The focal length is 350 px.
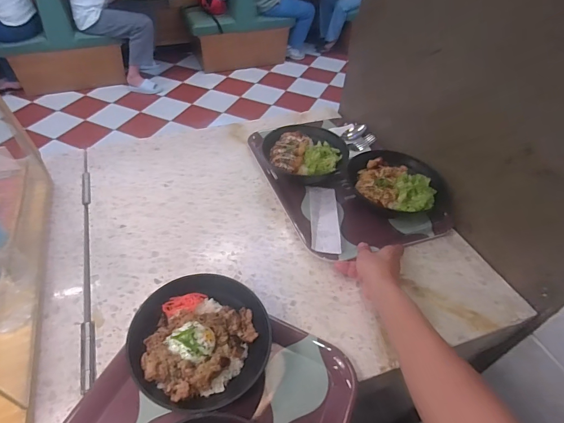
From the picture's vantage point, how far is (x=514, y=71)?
1.928ft

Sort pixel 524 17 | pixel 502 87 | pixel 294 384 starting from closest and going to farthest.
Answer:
pixel 294 384 → pixel 524 17 → pixel 502 87

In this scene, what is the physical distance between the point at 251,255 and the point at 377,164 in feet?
1.076

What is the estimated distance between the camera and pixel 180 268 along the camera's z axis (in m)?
0.603

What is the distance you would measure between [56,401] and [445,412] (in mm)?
470

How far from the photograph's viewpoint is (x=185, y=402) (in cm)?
41.3

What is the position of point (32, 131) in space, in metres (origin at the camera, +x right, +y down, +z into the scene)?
(-1.790, -0.572, 2.318)

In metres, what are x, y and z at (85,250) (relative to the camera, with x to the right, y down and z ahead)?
(-0.365, 0.073, 0.610)

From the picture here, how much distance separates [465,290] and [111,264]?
61.8 centimetres

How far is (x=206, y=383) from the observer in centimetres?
42.2

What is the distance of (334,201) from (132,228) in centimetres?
40.9

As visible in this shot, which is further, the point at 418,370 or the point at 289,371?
the point at 289,371

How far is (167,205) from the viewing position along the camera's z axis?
0.708 meters

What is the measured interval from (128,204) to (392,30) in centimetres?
67.6

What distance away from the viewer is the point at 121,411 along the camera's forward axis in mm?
433

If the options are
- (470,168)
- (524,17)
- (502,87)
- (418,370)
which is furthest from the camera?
(470,168)

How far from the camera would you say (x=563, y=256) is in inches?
22.13

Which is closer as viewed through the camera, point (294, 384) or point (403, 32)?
point (294, 384)

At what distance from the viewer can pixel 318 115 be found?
102.3 cm

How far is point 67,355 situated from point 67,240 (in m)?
0.233

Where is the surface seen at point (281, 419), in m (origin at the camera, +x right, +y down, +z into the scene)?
(-0.002, 0.270, 0.453)

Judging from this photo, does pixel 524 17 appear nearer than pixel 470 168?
Yes

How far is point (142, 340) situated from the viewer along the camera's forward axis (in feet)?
1.465
